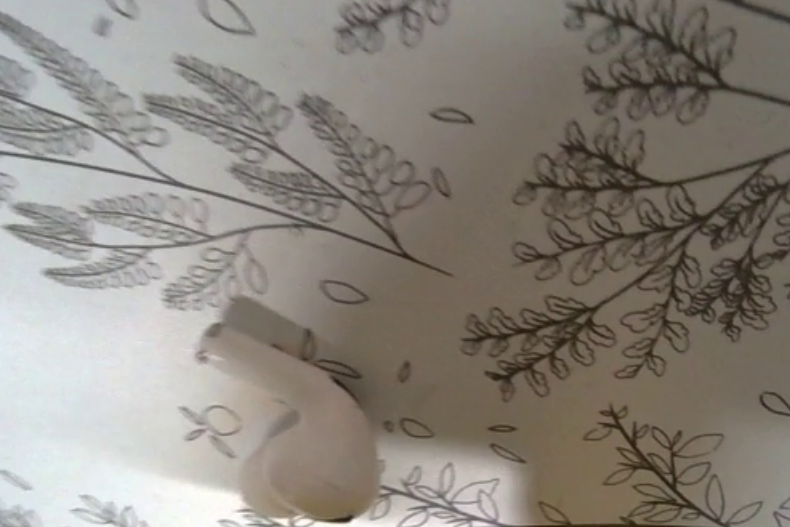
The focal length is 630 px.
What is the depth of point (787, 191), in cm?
7.3
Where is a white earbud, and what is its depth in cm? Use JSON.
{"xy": [314, 468], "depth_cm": 9.3}
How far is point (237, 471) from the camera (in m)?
0.102
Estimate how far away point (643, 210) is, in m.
0.076
